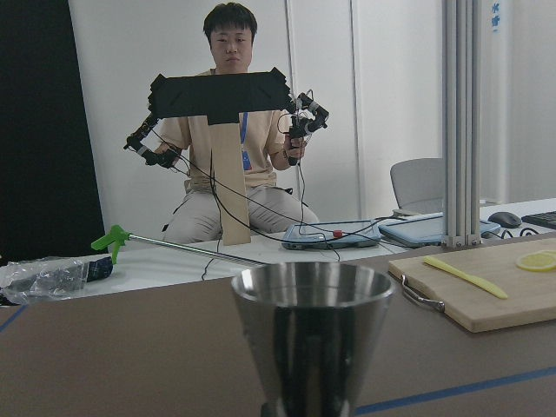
1. How far is the surface at (260, 252) located from the surface at (301, 181)? Tell me briefly.
Around 1.53 metres, point to point.
2. What distance separates the surface at (20, 382) from the camera? Tell me briefly.
About 0.45 metres.
3. Work out how far the surface at (73, 176) is from the camera's viewpoint. Tell me briefly.
Close to 2.31 metres.
4. Please tell me the depth of the surface at (301, 181) as seen from the camera. Answer in a sentence.
It's about 2.71 metres away.
5. Where along the depth axis is the surface at (260, 252), counting from the camera? Tell me briefly.
1.23 metres, roughly.
